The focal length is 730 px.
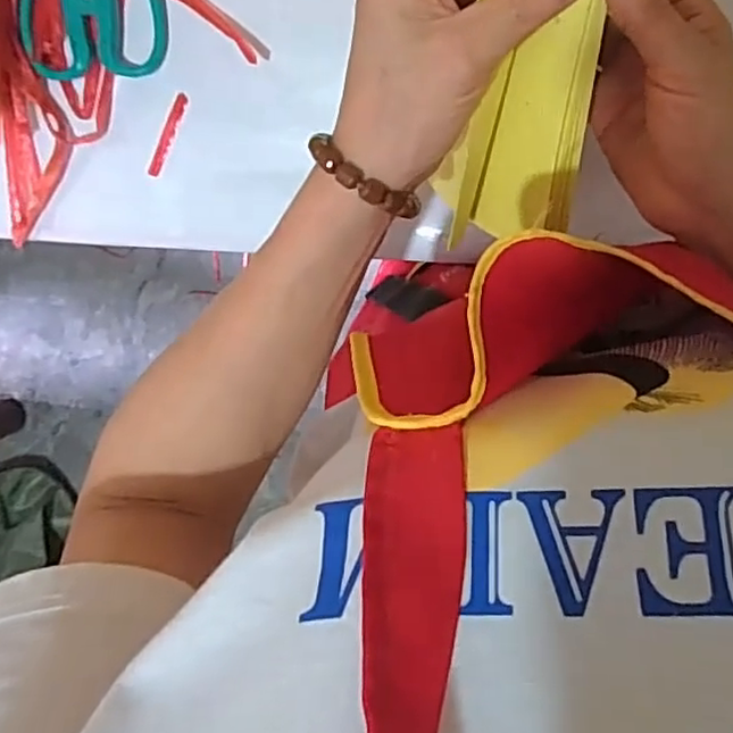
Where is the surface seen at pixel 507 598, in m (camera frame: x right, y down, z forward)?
(0.035, 0.053, 0.176)

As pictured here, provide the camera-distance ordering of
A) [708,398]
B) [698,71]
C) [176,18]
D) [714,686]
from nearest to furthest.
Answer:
[714,686]
[708,398]
[698,71]
[176,18]

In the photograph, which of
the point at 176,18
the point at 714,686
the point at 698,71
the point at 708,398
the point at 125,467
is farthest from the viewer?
the point at 176,18

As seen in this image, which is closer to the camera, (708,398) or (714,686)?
(714,686)

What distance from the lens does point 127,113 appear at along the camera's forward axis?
0.45 meters

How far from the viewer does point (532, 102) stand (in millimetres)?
271

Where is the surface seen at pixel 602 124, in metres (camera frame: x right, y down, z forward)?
(0.104, -0.106, 0.295)

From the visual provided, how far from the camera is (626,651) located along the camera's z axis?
0.17m

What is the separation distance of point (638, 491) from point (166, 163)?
0.37 metres

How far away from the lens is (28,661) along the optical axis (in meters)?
0.25

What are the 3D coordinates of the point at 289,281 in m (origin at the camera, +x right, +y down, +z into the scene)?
(-0.027, -0.035, 0.287)

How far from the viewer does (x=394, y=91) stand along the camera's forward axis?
0.24 meters

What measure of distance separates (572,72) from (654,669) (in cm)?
20.2

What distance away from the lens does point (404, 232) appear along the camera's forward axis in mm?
381

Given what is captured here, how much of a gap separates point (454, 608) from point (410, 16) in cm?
18.6

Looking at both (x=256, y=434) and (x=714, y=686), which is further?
(x=256, y=434)

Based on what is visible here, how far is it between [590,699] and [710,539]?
0.148 ft

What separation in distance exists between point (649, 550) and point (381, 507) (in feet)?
0.21

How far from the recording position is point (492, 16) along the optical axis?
8.98 inches

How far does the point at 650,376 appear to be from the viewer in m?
0.20

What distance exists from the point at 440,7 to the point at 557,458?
0.16 meters

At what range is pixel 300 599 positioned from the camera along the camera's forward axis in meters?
0.19

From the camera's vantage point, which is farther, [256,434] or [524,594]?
[256,434]
